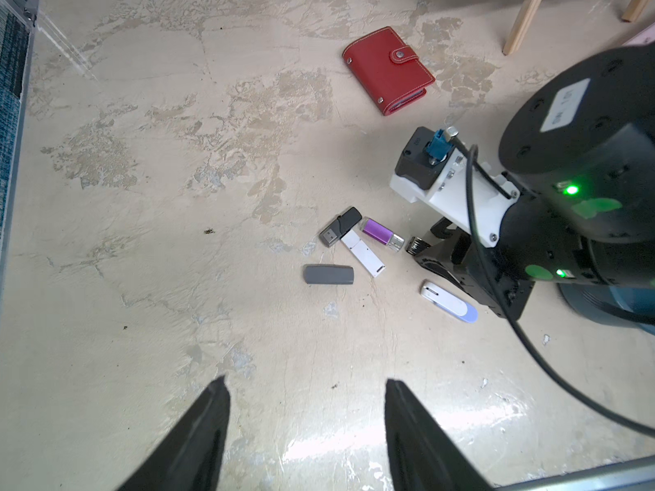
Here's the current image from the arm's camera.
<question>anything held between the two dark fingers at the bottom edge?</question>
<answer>No, the gap between those two fingers is empty.</answer>
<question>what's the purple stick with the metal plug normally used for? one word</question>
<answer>Storage</answer>
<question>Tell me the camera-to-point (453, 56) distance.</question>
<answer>38.9cm.</answer>
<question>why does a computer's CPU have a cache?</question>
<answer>It keeps frequently used data close to the processor so it can be read faster than from main memory.</answer>
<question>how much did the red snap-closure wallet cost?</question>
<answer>I can't tell its price from a photo.</answer>
